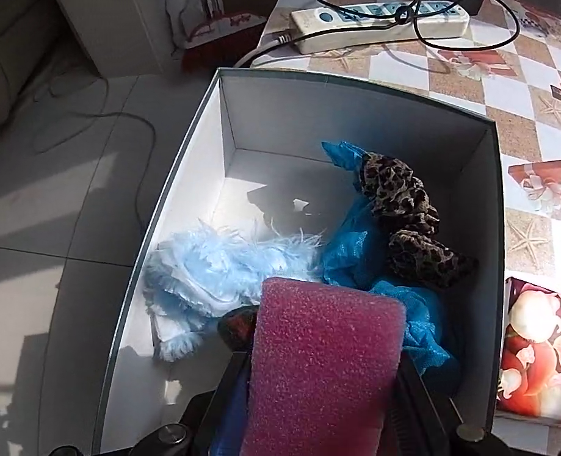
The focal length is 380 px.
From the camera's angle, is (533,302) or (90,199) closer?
(533,302)

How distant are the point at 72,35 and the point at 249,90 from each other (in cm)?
162.6

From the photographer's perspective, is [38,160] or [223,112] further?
[38,160]

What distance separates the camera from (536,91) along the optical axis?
0.367 metres

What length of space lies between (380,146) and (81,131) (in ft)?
3.754

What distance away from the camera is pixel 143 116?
1.105 metres

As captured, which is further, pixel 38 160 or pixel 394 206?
pixel 38 160

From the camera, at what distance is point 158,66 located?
1.155 m

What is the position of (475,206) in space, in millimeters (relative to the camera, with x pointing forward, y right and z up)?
(244, 139, 18)

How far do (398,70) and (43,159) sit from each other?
1.178m

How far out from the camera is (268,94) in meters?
0.272

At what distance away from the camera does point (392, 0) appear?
0.443 m

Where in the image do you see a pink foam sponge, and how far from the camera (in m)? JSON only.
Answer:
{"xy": [322, 389], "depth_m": 0.100}

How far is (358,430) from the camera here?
0.097m

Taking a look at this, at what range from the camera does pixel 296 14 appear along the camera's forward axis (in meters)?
0.381

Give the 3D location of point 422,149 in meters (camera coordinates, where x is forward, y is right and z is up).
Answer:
(0.283, 0.112, 0.065)

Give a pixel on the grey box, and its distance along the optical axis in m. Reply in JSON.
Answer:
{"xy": [359, 94], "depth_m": 0.252}

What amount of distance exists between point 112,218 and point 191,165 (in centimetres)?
82.8

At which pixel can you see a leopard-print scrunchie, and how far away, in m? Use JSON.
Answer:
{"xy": [407, 223], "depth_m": 0.233}

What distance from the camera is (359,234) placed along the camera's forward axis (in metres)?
0.252

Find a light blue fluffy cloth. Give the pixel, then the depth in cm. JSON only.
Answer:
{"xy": [219, 271], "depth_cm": 21.3}
